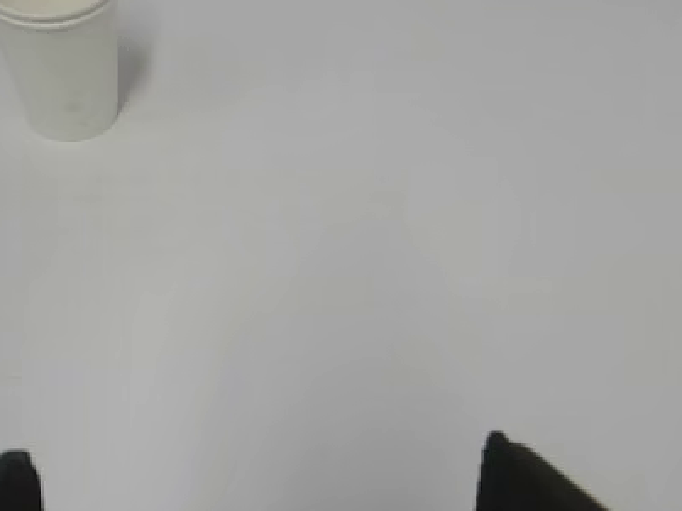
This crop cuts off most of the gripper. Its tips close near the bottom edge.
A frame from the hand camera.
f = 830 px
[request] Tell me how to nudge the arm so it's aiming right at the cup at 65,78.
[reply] That's 9.4 centimeters left and 1.3 centimeters up.
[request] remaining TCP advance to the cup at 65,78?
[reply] Still 34.7 centimeters.
